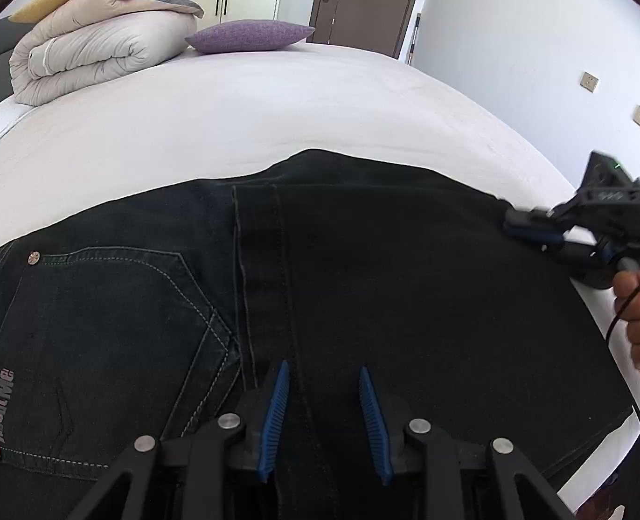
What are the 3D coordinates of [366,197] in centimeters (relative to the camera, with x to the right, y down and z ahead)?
(3.1, -4.3, 19.3)

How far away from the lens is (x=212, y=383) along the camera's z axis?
4.23 inches

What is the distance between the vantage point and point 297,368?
116 mm

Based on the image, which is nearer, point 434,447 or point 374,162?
point 434,447

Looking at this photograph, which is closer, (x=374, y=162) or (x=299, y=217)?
(x=299, y=217)

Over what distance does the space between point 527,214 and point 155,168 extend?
0.32 metres

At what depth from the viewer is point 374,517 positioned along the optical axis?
7.5 cm

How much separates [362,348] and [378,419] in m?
0.05

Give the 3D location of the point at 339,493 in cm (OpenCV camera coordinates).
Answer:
(0.7, 8.7, 8.2)

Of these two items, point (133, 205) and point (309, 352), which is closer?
point (309, 352)

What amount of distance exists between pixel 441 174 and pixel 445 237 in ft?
0.30

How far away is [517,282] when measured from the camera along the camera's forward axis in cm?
17.0

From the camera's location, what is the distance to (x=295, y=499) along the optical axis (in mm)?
77

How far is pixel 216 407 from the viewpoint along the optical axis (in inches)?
3.96

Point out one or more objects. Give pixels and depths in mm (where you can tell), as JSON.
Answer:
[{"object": "folded comforter", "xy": [93, 53]}, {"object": "dark pants", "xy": [369, 273], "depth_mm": 156}, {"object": "white bed", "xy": [275, 109], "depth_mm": 337}]

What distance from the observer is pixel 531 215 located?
190mm

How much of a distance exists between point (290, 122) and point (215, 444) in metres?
0.32

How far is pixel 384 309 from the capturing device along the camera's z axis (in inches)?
5.56
